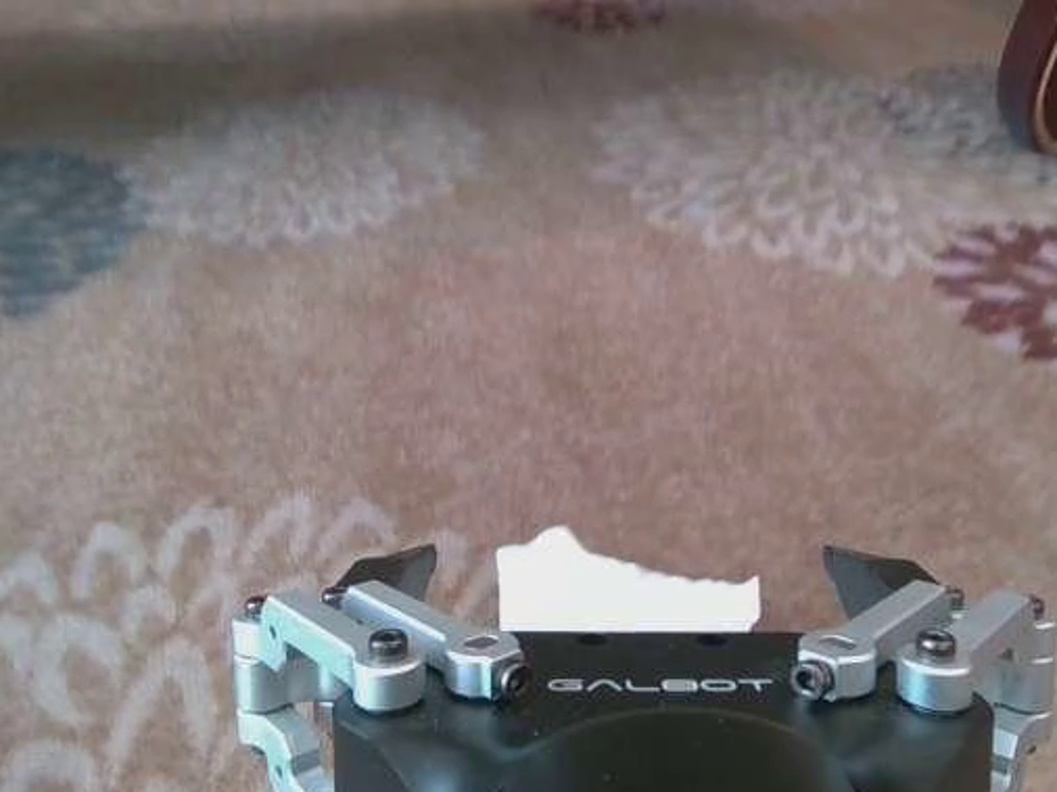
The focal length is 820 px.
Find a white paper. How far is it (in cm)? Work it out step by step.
Pixel: (556, 588)
Endpoints: (499, 578), (758, 583)
Apparent size = √((758 − 499)² + (583 − 578)²) = 259 px
Actual size ≈ 12.6 cm
Depth = focal length × actual size / apparent size = 820 × 12.6 / 259 = 39.9 cm
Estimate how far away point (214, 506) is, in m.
0.443
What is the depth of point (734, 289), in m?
0.611
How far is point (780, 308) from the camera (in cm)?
59.2
